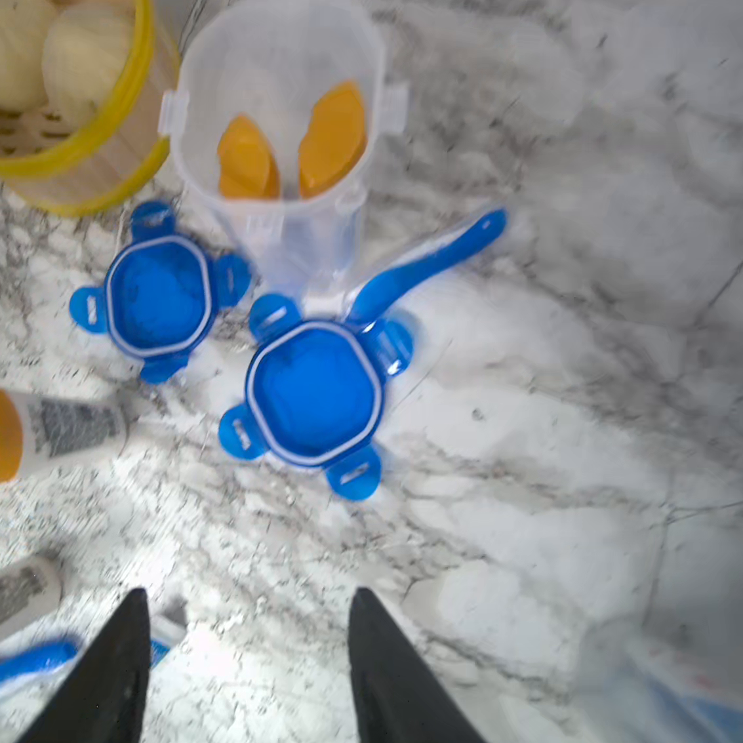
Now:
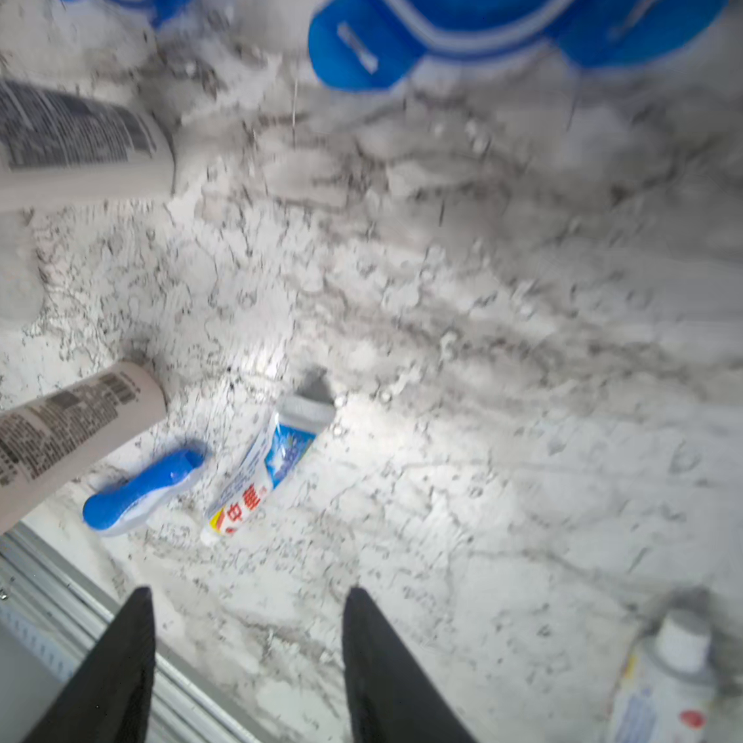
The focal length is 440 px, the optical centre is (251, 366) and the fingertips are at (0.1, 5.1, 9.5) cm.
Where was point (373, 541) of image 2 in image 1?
out of view
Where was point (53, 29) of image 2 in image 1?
[73, 334]
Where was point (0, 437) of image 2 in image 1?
out of view
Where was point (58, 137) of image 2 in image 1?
[74, 436]
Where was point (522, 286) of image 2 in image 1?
[301, 579]
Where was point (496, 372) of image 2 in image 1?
[283, 628]
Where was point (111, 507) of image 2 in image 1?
out of view
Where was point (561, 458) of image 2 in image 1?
[310, 693]
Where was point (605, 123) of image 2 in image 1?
[341, 512]
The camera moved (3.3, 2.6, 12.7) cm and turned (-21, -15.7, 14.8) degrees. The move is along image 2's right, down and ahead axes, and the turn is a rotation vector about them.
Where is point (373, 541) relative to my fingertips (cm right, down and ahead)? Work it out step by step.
In image 1: out of view, so can't triangulate
Estimated depth: about 20.3 cm
Right of the camera: about 5.7 cm
Down from the camera: about 7.5 cm
Offset = (right, down, depth) - fingertips = (5.7, 7.5, 20.3) - (0.1, 5.1, 9.5) = (5.6, 2.4, 10.8) cm
Between the fingers? no
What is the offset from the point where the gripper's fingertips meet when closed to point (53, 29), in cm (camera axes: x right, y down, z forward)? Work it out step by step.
In image 1: (73, 334)
Lens distortion: small, but non-square pixels can throw off triangulation
Estimated depth: about 20.5 cm
Right of the camera: about -9.2 cm
Down from the camera: about -14.6 cm
Offset = (right, down, depth) - fingertips = (-9.2, -14.6, 20.5) - (0.1, 5.1, 9.5) = (-9.3, -19.7, 11.0) cm
Between the fingers? no
